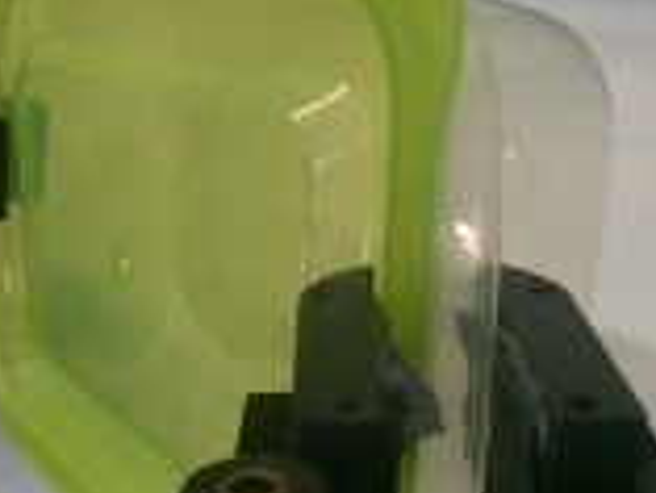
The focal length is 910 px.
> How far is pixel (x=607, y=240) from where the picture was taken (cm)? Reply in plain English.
Pixel (x=607, y=240) is at a depth of 19.9cm.
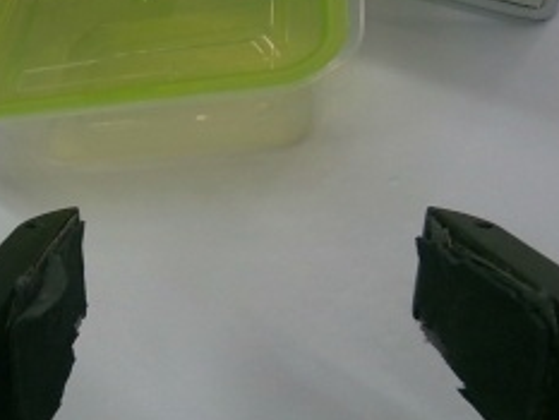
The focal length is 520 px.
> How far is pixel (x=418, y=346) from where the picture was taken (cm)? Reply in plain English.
Pixel (x=418, y=346) is at a depth of 16.7cm.
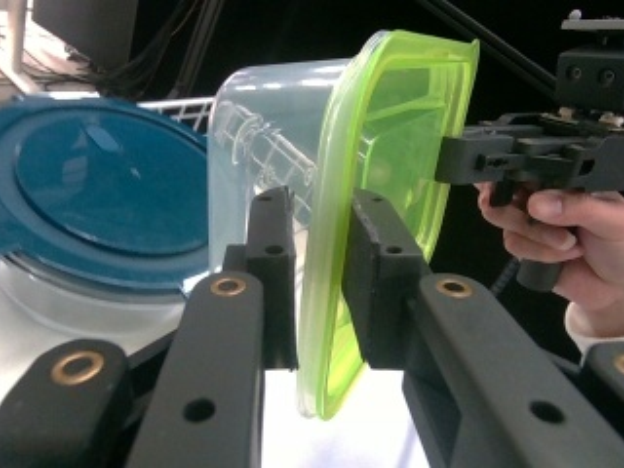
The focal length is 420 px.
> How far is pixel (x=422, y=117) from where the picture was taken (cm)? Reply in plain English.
Pixel (x=422, y=117) is at a depth of 19.5cm.
